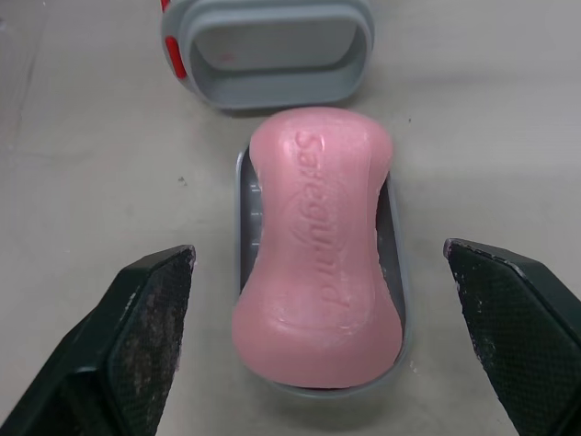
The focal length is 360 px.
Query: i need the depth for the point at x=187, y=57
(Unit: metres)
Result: Depth: 0.127 m.
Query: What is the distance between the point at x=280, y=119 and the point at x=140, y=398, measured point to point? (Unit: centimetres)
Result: About 8.9 cm, straight-line.
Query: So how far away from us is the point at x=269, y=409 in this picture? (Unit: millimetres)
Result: I'd say 110 mm.
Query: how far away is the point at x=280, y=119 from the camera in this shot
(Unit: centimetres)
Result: Looks like 12.0 cm.
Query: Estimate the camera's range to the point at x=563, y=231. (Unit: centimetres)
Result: Close to 13.4 cm.
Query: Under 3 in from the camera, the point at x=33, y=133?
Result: no
